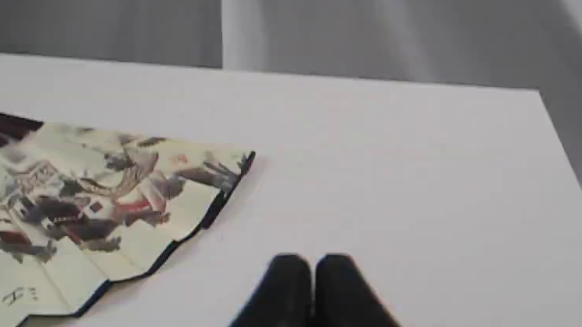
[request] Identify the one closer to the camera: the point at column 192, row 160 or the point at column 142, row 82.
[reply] the point at column 192, row 160
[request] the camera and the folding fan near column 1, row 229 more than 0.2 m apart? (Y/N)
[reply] Y
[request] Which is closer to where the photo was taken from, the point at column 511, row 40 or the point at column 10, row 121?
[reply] the point at column 10, row 121
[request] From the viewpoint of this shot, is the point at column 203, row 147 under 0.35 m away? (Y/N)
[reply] N
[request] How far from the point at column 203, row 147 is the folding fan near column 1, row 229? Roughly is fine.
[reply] about 0.17 m
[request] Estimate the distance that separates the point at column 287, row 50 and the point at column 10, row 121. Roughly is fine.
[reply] about 0.45 m
